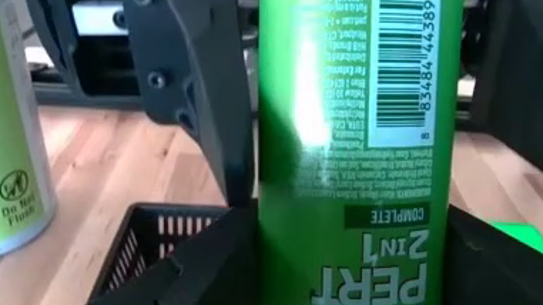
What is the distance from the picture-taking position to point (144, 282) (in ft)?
0.223

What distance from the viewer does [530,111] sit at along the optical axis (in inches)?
3.99

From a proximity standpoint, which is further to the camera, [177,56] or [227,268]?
[177,56]

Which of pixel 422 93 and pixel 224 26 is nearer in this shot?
pixel 422 93

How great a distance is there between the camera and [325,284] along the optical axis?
0.083m

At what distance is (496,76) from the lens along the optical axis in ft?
0.389

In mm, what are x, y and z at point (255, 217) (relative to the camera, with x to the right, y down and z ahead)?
(-3, 13, 95)

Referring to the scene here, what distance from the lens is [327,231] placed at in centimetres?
8.1

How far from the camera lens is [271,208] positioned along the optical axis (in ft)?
0.288

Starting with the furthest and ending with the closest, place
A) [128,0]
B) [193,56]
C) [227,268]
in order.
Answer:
[128,0] → [193,56] → [227,268]

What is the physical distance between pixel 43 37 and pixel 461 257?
0.445 feet

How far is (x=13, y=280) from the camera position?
349mm

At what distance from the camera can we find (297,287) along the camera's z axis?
86 mm

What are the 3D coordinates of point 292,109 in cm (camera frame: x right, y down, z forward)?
(0.4, -0.8, 8.1)

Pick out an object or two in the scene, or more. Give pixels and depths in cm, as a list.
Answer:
- small green plastic bottle [357,116]: 7.7 cm

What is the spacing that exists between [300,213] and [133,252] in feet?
0.893

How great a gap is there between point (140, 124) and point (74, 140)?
0.241 ft
